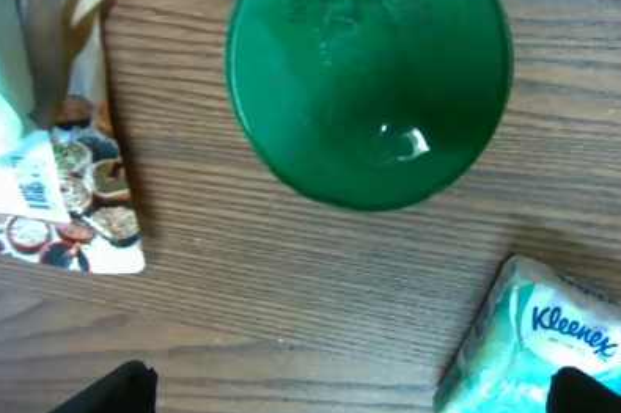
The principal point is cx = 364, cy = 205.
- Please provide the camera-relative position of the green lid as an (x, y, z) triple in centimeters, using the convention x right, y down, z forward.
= [0.2, -3.3, 10.8]
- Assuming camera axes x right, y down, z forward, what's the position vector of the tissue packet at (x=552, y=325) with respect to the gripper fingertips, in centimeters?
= [6.4, 0.6, 7.7]
